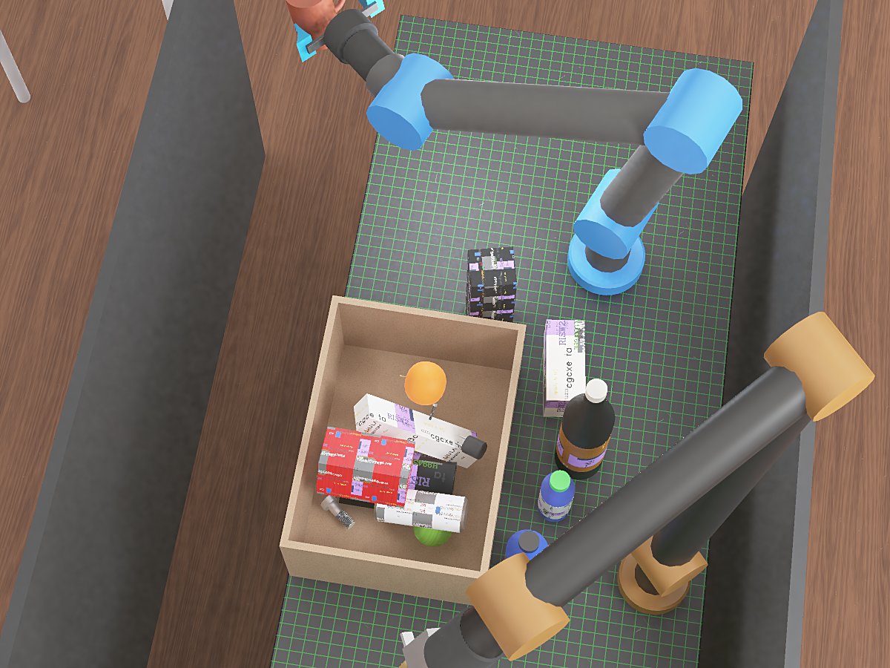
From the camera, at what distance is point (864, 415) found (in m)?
3.11

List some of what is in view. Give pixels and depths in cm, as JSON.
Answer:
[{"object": "box", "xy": [365, 467], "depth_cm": 219.7}, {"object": "plug", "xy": [473, 447], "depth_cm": 230.1}]

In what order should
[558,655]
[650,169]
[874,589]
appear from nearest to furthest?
[650,169] → [558,655] → [874,589]

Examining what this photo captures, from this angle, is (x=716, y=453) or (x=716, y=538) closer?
(x=716, y=453)

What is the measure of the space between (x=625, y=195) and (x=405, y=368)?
474 mm

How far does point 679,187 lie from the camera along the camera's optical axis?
261.4cm

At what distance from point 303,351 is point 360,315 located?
0.80 metres

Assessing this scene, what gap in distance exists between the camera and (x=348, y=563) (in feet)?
7.28

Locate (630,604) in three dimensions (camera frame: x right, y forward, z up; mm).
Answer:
(282, 2321, -410)

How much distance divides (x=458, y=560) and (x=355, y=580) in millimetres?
166

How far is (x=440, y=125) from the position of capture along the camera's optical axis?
7.262 ft

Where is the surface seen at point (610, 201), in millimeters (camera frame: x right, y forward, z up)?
(251, 2314, 200)

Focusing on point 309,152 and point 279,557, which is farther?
point 309,152

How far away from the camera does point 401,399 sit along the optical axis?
8.061 ft

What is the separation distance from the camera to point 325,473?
220.9 cm

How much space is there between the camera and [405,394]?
2.46 metres

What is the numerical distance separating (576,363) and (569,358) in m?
0.01

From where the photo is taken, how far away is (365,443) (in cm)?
222.9
